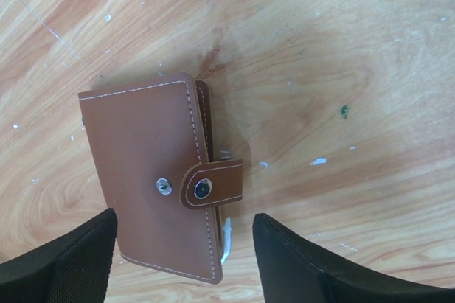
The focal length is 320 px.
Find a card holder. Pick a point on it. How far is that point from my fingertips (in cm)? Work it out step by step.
Where the fingertips would meet: at (184, 220), depth ≈ 14.9 cm
Card holder: at (168, 186), depth ≈ 15.5 cm
Forward = object depth − fingertip depth = 15.5 − 14.9 = 0.6 cm
Right of the fingertips ≈ -0.8 cm
Down from the fingertips ≈ -1.6 cm
Total distance = √(forward² + right² + down²) = √(0.6² + (-0.8)² + (-1.6)²) = 1.9 cm
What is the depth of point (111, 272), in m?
0.236
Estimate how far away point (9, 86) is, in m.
0.206
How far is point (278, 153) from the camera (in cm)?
15.9
